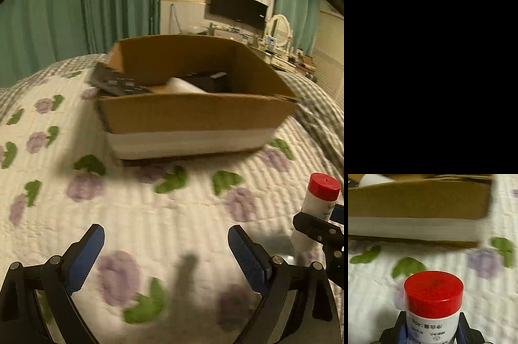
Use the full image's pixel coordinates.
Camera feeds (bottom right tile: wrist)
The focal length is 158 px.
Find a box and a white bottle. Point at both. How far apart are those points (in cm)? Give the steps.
Box: pixel (406, 206), depth ≈ 13.9 cm
White bottle: pixel (432, 333), depth ≈ 8.9 cm
Offset across the image ≈ 10.4 cm
Depth offset = 13.9 - 8.9 = 5.0 cm
Straight-line distance = √(offset across the image² + depth offset²) = √(10.4² + 5.0²) = 11.5 cm
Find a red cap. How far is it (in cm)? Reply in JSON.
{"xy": [432, 297], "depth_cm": 8.3}
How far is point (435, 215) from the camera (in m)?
0.147
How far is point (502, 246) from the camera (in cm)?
18.2
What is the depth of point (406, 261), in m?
0.202
